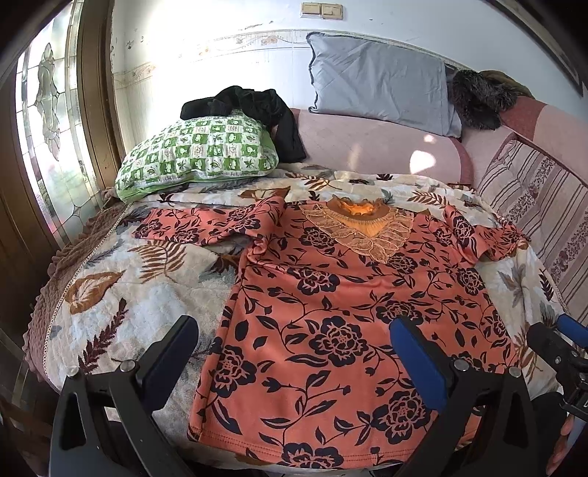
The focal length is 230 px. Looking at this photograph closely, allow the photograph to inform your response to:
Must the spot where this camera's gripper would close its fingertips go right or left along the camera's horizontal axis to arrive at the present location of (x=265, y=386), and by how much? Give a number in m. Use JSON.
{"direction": "left", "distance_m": 0.032}

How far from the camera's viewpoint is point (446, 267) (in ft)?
1.231

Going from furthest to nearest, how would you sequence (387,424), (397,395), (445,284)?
(445,284) > (397,395) > (387,424)

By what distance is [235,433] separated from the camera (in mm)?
184

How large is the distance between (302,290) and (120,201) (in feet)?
2.234

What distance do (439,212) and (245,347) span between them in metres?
0.602

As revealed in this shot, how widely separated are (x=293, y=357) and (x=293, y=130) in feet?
2.198

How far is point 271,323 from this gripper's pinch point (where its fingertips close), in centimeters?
17.8

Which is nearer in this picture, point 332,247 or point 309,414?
point 309,414

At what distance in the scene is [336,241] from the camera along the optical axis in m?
0.433

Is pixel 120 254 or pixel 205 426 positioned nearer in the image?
pixel 205 426

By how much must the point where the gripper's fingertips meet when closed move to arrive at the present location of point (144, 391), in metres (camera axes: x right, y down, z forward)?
(-0.053, 0.015, -0.075)

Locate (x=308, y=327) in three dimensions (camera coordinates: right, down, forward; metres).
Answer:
(0.020, 0.103, 0.289)

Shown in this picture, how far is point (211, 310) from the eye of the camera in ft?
1.014

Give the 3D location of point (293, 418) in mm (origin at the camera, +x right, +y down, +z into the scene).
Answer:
(0, 186, 200)

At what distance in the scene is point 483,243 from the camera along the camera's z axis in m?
0.345

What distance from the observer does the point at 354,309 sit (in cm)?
30.7

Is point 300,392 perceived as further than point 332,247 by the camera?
No

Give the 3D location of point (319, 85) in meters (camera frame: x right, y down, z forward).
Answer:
(0.095, -0.611, 0.664)

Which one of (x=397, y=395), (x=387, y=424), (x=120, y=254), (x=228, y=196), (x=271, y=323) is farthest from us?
(x=228, y=196)

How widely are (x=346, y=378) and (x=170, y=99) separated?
4.080 ft

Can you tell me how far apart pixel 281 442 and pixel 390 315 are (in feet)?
0.733

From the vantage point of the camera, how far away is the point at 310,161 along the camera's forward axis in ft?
2.268

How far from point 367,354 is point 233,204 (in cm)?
44.6

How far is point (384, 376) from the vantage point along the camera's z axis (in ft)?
0.754

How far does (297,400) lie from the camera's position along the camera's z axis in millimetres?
215

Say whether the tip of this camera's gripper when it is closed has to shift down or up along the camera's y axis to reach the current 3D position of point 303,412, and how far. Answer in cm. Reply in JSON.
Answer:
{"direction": "down", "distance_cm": 14.6}
